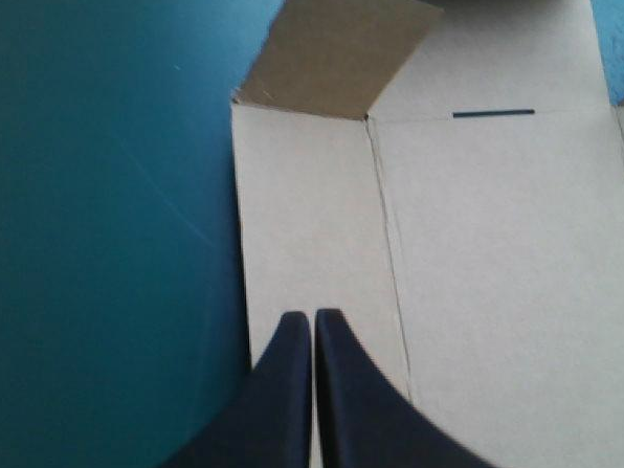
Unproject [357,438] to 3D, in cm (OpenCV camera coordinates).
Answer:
(0.6, 2.7, 7.0)

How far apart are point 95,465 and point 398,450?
0.865 feet

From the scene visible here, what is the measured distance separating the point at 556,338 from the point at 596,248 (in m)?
0.066

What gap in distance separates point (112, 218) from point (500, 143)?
9.82 inches

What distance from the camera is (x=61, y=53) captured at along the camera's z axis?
0.311 m

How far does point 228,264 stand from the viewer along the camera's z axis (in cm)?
30.6

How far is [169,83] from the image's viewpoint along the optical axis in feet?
1.043

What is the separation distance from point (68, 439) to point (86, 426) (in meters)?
0.010

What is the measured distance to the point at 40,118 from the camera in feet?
0.996

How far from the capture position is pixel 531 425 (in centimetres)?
31.4

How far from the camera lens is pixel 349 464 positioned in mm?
64

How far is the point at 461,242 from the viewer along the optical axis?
12.91 inches

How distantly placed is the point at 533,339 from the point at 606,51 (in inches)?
8.27

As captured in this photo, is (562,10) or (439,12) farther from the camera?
(562,10)

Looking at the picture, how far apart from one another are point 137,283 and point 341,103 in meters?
0.160

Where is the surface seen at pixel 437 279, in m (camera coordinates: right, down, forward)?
(0.077, 0.028, 0.322)

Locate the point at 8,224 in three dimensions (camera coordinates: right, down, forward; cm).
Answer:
(-17.0, -0.5, 29.2)

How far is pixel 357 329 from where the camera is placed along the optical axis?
304mm

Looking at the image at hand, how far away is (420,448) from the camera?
2.65 inches
